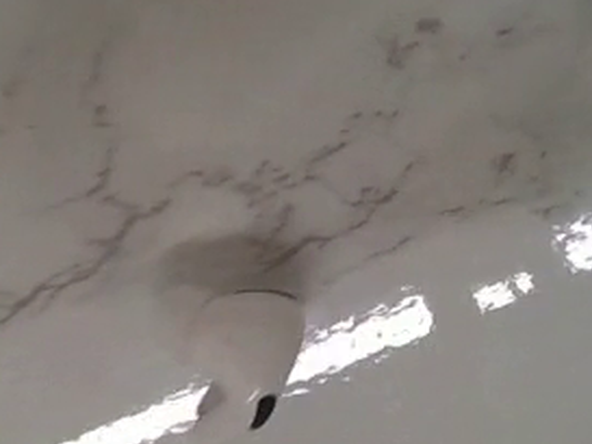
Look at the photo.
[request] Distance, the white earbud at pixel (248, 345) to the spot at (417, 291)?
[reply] That's roughly 27 mm.
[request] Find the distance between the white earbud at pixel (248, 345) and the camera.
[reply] It's 129 mm away.
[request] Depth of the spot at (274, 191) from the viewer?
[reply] The camera is 125 mm from the spot at (274, 191).
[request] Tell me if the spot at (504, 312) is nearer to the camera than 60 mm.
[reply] No.
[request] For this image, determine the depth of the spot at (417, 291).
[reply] 130 mm.
